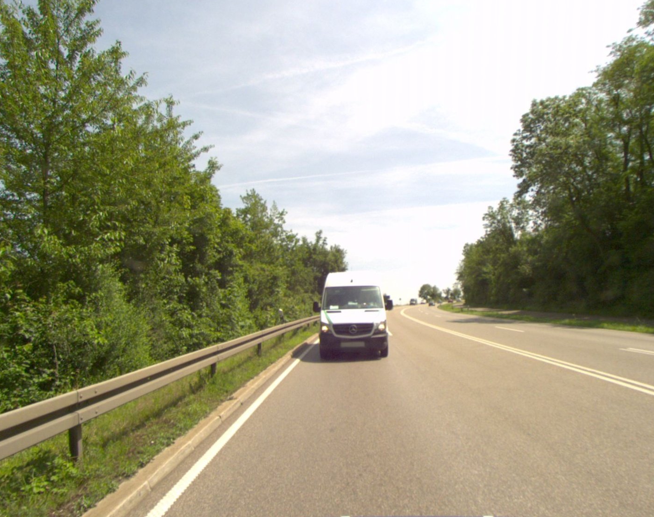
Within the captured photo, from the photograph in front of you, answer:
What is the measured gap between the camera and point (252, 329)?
18.8m

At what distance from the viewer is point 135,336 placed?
28.6 ft

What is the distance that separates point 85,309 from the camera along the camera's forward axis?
26.2 feet

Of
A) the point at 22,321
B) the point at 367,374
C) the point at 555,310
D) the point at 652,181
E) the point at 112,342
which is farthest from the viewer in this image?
the point at 555,310

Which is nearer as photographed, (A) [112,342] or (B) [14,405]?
(B) [14,405]

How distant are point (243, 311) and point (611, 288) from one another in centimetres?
3075

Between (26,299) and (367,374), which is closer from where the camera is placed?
(26,299)

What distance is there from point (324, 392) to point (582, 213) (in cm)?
3391

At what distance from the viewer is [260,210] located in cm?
3171

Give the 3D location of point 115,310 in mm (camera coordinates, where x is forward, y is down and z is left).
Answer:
(9140, 1147, 4467)

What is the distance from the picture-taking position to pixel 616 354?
37.6ft

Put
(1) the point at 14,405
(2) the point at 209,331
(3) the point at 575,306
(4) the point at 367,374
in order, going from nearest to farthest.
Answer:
(1) the point at 14,405 < (4) the point at 367,374 < (2) the point at 209,331 < (3) the point at 575,306

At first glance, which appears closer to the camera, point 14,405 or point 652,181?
point 14,405

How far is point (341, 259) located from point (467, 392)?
44.0m

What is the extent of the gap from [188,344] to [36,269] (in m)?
4.88

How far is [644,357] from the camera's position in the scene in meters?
10.7

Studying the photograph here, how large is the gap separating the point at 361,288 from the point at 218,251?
5.87m

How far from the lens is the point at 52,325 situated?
647cm

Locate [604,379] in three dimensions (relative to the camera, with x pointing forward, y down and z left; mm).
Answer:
(8132, 2462, -5674)

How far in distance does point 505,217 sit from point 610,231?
23907 mm

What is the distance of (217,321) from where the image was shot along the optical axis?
47.1ft

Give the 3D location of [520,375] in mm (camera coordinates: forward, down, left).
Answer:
(8711, 2529, -4203)

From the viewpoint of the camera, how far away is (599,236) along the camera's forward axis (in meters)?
34.8
